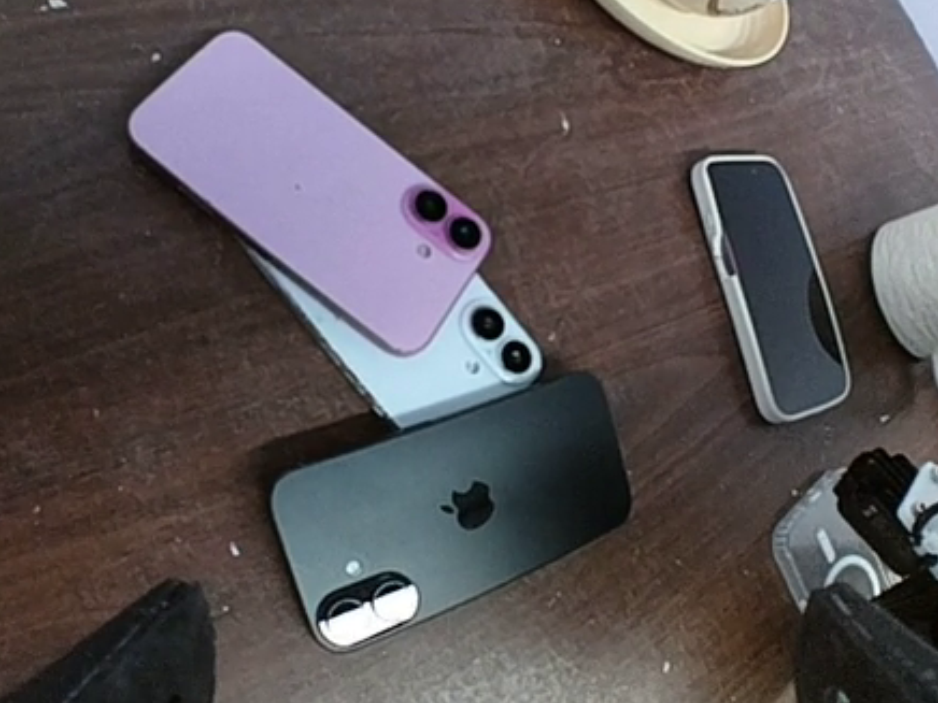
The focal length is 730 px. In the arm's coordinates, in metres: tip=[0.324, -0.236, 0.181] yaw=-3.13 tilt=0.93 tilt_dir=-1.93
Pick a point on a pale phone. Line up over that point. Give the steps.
Pale phone: at (476, 349)
Where the gripper would land: (300, 588)
Error right in the image ≈ 0.065 m
Error up in the image ≈ 0.097 m
Image right, in the arm's axes = (cos(yaw), sin(yaw)) = (cos(-3.13), sin(-3.13)) = (-1.000, -0.012)
Image up, in the arm's axes = (-sin(yaw), cos(yaw)) = (0.012, -1.000)
Move = error right * image right + error up * image up = 0.065 * (-1.000, -0.012) + 0.097 * (0.012, -1.000) = (-0.064, -0.098) m
Target = tip + move = (0.324, -0.236) + (-0.064, -0.098) = (0.260, -0.334) m
Length of the move = sqrt((-0.064)^2 + (-0.098)^2) = 0.117 m
Lined up to begin with (within 0.02 m)? 0.117 >= 0.02, so no
